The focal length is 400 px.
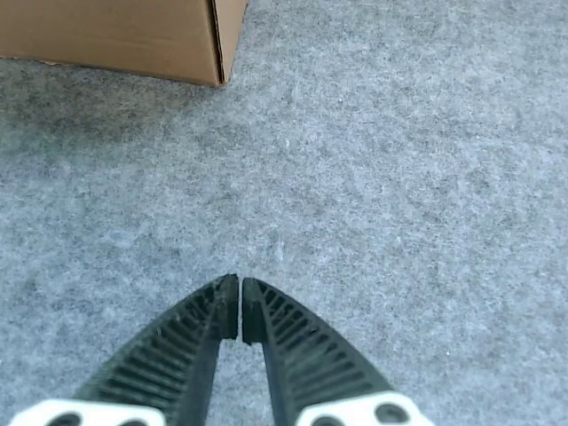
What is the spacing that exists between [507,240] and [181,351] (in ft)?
0.477

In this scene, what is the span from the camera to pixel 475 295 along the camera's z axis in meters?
0.165

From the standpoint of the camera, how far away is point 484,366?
0.157m

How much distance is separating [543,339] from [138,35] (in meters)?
0.202

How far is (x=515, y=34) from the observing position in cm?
21.0

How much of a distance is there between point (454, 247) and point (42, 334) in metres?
0.167

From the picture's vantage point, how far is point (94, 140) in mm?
177

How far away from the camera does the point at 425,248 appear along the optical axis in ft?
0.558

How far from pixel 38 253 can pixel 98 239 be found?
0.91 inches

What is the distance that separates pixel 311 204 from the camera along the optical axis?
0.173 m

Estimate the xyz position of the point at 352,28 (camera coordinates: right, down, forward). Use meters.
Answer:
(0.037, -0.092, 0.206)

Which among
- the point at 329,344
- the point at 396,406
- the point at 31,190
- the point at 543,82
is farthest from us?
the point at 543,82

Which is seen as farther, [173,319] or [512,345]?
[512,345]

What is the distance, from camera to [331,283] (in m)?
0.163

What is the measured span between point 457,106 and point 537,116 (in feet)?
0.126

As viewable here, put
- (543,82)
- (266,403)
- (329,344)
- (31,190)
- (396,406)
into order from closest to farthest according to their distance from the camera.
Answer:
1. (396,406)
2. (329,344)
3. (266,403)
4. (31,190)
5. (543,82)

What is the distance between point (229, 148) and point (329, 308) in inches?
3.20

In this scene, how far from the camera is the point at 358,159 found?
0.596ft

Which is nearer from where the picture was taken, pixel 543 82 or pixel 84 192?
pixel 84 192

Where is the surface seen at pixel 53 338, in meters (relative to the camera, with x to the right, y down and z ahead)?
(-0.084, 0.048, 0.150)

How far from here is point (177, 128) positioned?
0.596 ft

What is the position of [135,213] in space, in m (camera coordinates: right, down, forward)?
(-0.060, 0.002, 0.167)

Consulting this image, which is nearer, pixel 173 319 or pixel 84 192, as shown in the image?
pixel 173 319
